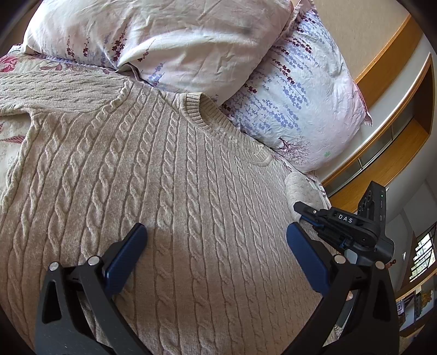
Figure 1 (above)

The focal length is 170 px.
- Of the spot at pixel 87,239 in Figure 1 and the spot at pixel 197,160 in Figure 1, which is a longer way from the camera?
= spot at pixel 197,160 in Figure 1
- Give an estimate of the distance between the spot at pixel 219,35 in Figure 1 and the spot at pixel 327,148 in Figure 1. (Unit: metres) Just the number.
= 0.395
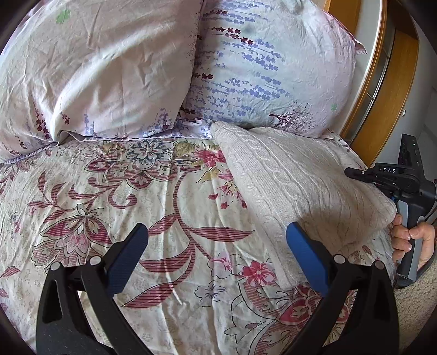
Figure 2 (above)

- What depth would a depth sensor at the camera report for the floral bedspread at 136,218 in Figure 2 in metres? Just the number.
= 0.145
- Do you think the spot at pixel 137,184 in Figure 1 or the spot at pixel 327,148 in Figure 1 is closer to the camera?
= spot at pixel 137,184 in Figure 1
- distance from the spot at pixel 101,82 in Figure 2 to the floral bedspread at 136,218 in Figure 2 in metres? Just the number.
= 0.162
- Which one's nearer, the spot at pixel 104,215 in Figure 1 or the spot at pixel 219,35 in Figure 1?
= spot at pixel 104,215 in Figure 1
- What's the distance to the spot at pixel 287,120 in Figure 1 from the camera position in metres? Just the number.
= 0.341
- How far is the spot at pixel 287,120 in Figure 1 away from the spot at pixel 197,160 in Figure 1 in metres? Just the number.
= 0.256
